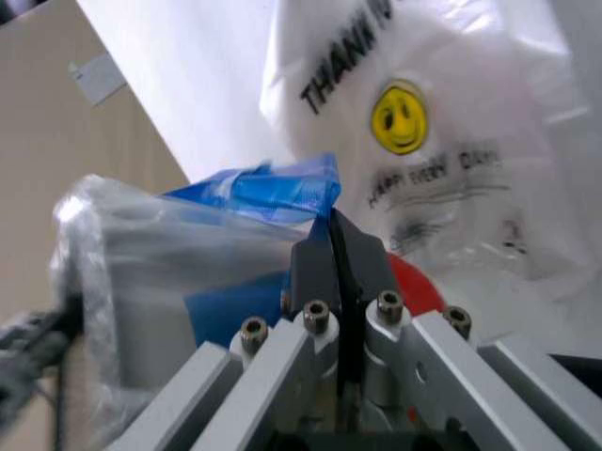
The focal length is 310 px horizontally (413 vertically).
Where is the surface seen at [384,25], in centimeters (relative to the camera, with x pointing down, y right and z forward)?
(-14.1, 8.2, 28.4)

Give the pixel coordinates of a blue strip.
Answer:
(263, 187)

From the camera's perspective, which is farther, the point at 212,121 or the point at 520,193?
the point at 212,121

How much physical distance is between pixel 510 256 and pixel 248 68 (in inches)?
17.17

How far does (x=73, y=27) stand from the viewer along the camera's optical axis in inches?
79.37

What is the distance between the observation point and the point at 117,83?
6.861 ft

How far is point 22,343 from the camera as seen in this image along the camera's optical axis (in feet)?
0.714

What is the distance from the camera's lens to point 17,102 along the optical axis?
181.5cm

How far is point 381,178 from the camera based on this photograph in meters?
0.430

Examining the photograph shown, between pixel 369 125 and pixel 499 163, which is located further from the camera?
pixel 369 125

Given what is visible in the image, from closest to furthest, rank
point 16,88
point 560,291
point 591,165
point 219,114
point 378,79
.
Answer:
point 591,165
point 560,291
point 378,79
point 219,114
point 16,88

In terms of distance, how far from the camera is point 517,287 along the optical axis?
1.203 feet

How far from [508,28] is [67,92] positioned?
2.441m

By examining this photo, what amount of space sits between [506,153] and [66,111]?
240.3cm

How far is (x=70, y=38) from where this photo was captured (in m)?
1.998

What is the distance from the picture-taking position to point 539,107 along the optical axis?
0.193 metres

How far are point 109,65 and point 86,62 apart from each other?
13.5 cm

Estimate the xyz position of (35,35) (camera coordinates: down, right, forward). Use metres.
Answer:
(-0.910, -1.653, 1.921)
